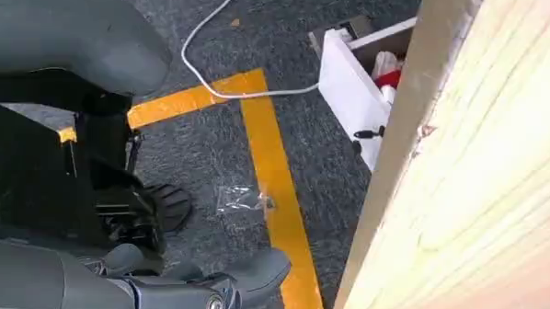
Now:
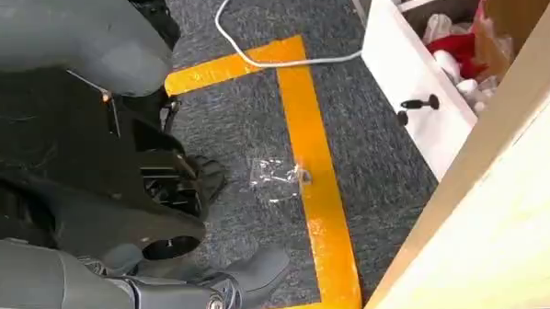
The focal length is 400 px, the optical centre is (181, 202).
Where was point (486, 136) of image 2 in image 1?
[378, 188]
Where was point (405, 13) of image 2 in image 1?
[355, 50]
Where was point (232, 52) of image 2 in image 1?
[197, 84]
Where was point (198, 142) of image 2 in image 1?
[166, 170]
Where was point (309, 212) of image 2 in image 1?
[274, 238]
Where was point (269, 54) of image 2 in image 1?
[232, 86]
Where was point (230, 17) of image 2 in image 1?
[195, 50]
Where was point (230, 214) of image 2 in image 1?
[198, 241]
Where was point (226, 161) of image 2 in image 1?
[194, 189]
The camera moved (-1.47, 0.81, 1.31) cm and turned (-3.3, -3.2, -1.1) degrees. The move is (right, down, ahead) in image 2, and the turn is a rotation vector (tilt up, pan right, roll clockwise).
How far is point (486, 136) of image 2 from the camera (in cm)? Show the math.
Match in image 1: (378, 188)
Lens distortion: small
Corrected for the turn = (378, 188) rotated by (3.3, 3.2, 1.1) degrees = (408, 168)
Shift in x = 408 − 486 = -78 px
Pixels from centre = 408 − 181 = 227 px
Depth = (focal length × move right − pixels from centre × move ahead) ÷ shift = (400 × (-1.47) − 227 × 1.31) ÷ (-78) = (-588 − 297.37) ÷ (-78) = -885.37 ÷ (-78) = 11.4 cm
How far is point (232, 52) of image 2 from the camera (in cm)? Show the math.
Match in image 1: (197, 84)
Lens distortion: small
Corrected for the turn = (197, 84) rotated by (3.3, 3.2, 1.1) degrees = (223, 59)
Shift in x = 223 − 232 = -9 px, too small to triangulate
Depth ≈ 73.2 cm
